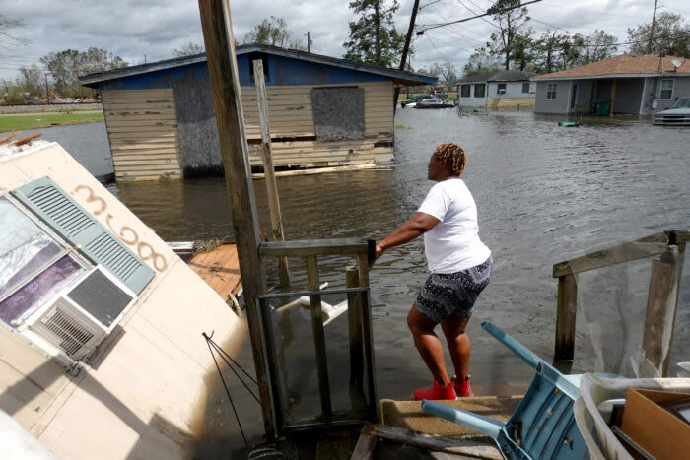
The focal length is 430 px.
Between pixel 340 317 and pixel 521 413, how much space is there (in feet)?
10.6

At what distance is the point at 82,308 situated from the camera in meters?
2.79

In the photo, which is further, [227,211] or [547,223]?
[227,211]

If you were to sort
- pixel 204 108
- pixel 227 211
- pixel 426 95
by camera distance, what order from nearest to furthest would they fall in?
pixel 227 211
pixel 204 108
pixel 426 95

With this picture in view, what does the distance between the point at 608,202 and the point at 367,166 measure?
7.38m

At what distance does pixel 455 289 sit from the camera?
278 centimetres

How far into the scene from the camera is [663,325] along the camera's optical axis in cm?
298

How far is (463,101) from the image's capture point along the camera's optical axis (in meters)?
47.5

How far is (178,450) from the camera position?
9.88 feet

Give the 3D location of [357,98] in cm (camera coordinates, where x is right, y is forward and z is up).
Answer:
(40, 1408, 432)

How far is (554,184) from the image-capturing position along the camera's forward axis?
1202 centimetres

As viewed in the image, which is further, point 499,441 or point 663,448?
point 499,441

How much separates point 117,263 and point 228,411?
1.53 meters

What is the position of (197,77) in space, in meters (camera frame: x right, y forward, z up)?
(-4.52, 13.18, 4.68)

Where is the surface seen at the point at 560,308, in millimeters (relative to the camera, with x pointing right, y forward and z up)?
(1932, 3857, -707)

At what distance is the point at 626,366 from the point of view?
2.85 metres

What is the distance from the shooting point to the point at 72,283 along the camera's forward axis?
2.92m

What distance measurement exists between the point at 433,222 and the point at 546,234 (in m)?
6.33

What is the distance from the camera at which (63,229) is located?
324cm

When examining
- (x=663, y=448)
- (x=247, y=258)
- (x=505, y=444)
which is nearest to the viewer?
(x=663, y=448)

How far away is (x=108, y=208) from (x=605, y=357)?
173 inches

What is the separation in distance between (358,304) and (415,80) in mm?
12829

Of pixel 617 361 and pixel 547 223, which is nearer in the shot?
pixel 617 361
